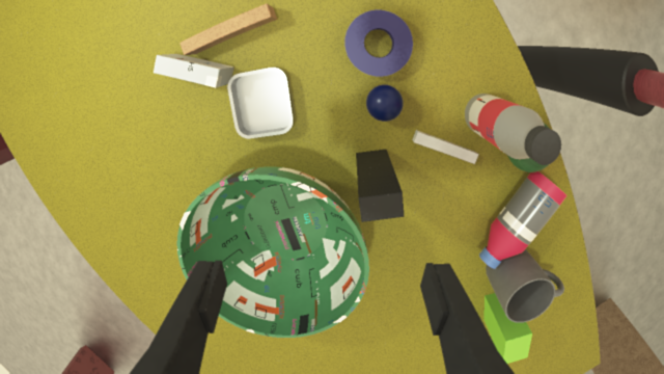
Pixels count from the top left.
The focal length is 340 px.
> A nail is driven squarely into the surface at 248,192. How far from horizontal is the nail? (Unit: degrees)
43
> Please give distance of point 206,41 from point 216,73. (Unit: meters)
0.042
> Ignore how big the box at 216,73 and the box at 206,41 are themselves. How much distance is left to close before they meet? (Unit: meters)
0.004
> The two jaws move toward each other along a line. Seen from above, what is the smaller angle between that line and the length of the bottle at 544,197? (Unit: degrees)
60
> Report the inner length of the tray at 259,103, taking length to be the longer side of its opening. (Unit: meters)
0.067
